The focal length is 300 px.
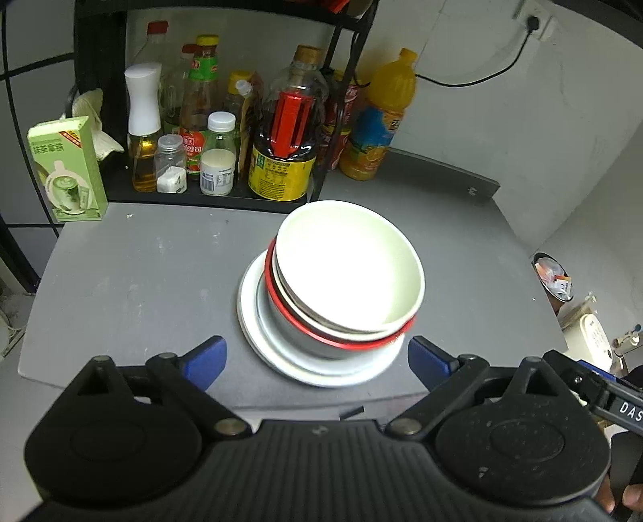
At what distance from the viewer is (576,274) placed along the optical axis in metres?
0.899

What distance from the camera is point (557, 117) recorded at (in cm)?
60.1

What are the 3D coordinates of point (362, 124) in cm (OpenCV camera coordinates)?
(7.1, -26.0, 51.0)

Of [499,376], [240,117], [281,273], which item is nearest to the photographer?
[499,376]

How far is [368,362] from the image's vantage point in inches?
12.27

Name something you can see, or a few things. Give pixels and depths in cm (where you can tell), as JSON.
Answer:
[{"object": "green box", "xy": [66, 169]}, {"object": "grey table", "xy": [141, 281], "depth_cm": 31.4}, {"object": "white plate", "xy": [281, 361], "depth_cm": 28.9}, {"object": "big dark oil bottle", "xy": [285, 153], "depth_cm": 38.9}, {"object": "black rack", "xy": [209, 201], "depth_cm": 42.1}, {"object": "red-rimmed bowl", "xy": [320, 339], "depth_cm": 25.3}]

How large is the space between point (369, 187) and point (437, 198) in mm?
180

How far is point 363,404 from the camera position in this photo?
1.003ft

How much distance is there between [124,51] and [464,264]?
2.434 feet

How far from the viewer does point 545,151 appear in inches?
27.42

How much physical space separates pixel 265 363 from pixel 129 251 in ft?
0.749

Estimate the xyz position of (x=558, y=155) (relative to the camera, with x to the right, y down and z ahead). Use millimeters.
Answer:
(761, -359, 715)

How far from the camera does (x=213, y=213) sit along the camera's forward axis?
424mm

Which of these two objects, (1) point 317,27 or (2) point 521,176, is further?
(2) point 521,176

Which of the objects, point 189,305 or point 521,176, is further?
point 521,176

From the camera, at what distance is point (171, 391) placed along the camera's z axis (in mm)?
70

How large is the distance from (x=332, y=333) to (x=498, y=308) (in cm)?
37.8

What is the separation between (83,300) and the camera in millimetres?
270
